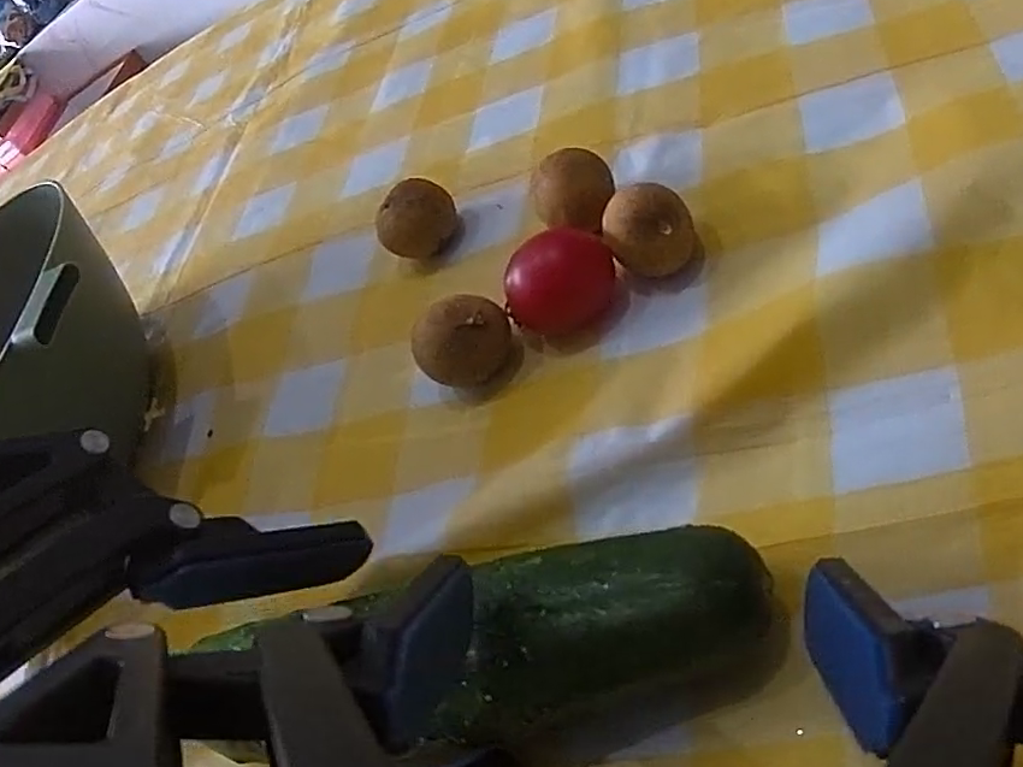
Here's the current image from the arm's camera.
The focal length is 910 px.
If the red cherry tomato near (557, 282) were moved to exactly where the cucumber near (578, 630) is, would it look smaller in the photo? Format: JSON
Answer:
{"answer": "no"}
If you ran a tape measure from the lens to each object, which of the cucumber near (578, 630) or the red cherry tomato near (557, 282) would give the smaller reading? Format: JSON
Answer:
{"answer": "the cucumber"}
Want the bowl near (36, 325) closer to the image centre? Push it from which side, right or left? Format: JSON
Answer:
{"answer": "left"}
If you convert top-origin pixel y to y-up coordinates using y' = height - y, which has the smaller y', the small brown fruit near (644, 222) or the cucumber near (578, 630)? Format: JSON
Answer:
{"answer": "the cucumber"}
